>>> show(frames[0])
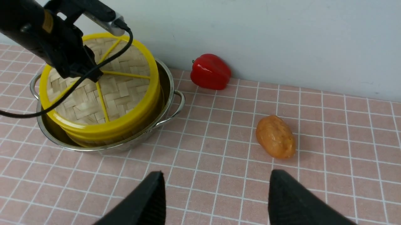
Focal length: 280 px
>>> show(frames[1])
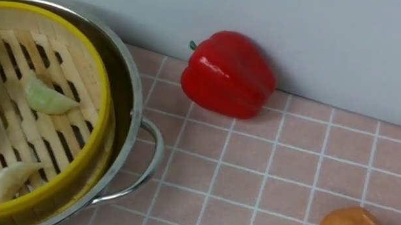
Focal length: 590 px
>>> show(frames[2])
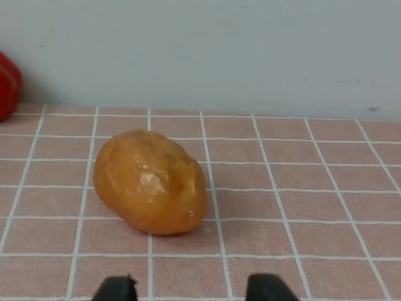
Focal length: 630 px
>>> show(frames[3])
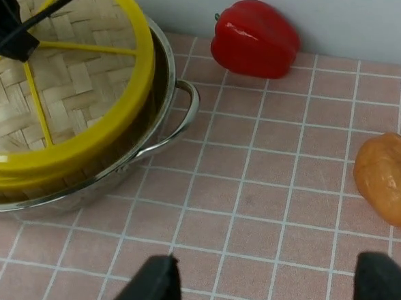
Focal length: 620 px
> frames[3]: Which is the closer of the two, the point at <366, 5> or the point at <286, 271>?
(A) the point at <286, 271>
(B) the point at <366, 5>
(A)
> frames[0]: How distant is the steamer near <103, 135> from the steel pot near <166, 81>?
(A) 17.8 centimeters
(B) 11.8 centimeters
(A)
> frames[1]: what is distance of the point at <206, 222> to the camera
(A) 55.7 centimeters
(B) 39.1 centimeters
(A)
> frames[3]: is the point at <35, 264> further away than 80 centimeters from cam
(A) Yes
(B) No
(B)
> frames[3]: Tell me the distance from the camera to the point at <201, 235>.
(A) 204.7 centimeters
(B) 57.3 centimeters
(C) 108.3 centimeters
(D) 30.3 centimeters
(B)
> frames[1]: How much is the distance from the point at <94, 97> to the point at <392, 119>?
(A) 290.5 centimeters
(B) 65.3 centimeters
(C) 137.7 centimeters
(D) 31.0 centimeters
(D)
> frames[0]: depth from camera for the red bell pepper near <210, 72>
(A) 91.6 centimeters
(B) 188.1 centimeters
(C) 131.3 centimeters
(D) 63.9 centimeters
(D)
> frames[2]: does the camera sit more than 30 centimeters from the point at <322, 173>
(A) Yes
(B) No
(A)
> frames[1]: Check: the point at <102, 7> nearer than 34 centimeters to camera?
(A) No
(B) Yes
(A)
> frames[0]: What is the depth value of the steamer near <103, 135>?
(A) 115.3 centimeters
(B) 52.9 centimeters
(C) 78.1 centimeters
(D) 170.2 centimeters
(B)
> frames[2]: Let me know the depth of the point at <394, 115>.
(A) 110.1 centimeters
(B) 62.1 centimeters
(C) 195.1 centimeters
(B)
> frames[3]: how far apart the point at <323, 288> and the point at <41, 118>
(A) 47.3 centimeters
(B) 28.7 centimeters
(B)
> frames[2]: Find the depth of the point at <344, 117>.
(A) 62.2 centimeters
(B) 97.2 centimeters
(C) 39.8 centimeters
(A)
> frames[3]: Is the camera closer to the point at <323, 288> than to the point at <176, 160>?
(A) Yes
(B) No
(A)
